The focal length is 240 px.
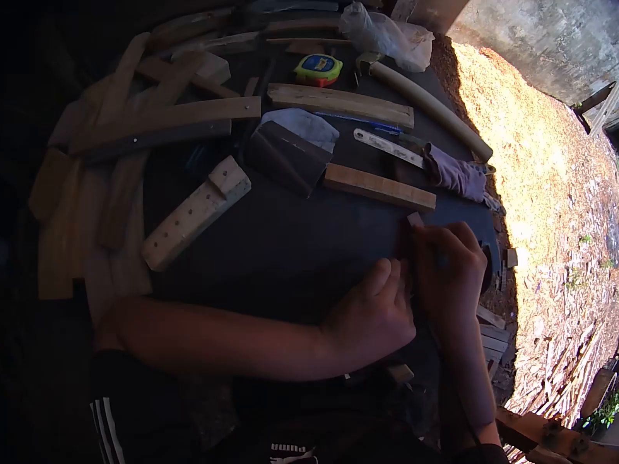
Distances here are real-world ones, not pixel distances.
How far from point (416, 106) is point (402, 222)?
0.721ft

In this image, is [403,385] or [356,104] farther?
[403,385]

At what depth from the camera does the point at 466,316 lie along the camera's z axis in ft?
0.672

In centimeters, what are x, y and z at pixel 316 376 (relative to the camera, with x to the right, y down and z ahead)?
(0.4, 13.7, 19.6)

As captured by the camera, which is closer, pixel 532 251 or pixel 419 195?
pixel 419 195

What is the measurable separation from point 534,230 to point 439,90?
1138mm

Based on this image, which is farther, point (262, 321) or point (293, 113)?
point (293, 113)

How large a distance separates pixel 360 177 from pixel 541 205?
5.911 feet

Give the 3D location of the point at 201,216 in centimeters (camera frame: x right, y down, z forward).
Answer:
(-12.2, -1.8, 24.8)

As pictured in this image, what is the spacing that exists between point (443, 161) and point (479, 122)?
53.48 inches

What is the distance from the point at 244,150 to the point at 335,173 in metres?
0.118

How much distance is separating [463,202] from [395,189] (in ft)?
0.432

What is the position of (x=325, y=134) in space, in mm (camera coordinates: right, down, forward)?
(19, -130, 297)

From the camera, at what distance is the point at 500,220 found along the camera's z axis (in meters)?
1.042

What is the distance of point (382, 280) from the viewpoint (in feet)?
0.671

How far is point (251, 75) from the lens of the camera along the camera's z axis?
1.032 ft

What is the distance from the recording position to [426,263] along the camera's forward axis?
0.241 meters

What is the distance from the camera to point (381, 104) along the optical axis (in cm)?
31.0

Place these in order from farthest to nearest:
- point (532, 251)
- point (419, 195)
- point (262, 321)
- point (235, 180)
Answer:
1. point (532, 251)
2. point (419, 195)
3. point (235, 180)
4. point (262, 321)

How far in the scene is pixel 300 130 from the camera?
299mm

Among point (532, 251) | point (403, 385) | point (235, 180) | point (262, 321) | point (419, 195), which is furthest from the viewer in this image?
point (532, 251)

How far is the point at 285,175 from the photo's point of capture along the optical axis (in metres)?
0.280

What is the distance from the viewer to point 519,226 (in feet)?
3.490
